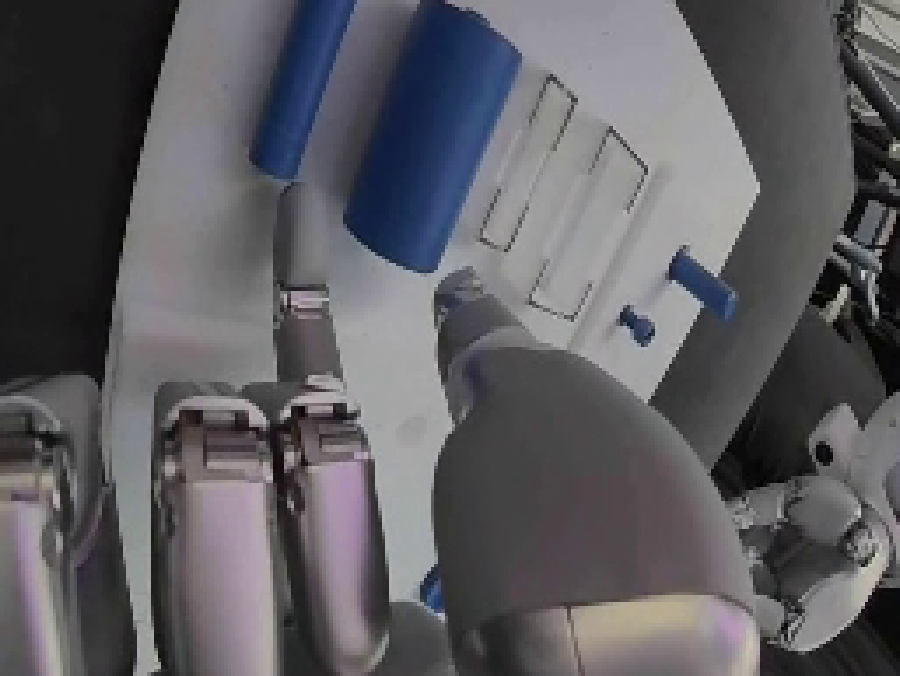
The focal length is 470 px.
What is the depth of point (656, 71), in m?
0.188
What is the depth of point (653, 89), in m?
0.192
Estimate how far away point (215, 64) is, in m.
0.114
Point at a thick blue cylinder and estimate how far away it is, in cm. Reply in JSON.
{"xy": [453, 75], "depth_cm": 11.5}
